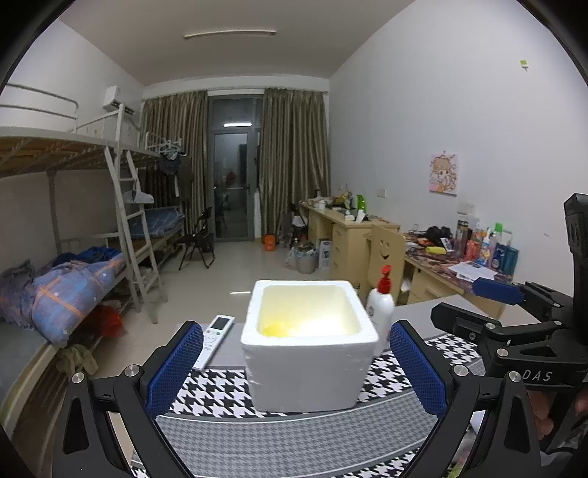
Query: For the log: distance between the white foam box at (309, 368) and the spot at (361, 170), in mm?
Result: Approximately 2794 mm
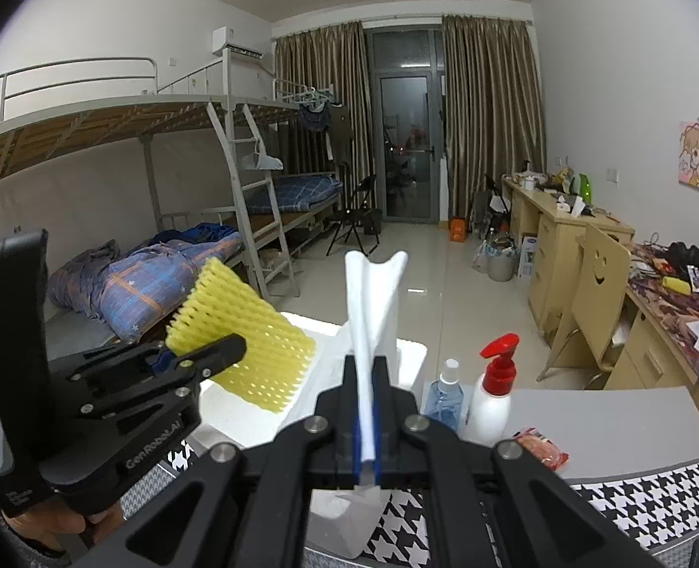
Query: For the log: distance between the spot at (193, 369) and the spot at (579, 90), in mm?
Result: Approximately 2954 mm
